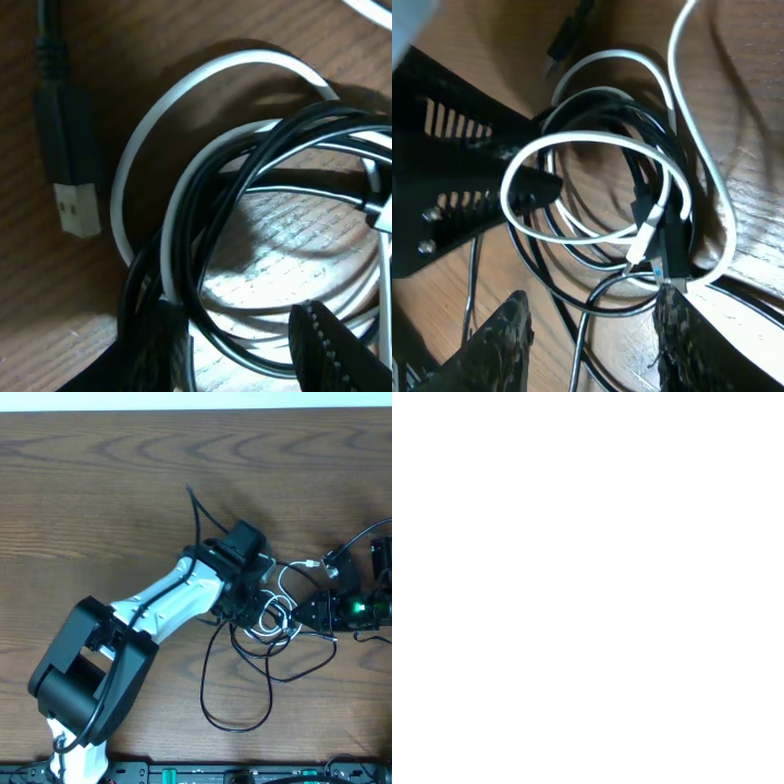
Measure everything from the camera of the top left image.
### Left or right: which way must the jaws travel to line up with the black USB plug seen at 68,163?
Left.

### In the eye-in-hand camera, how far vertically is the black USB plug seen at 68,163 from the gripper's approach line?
0.046 m up.

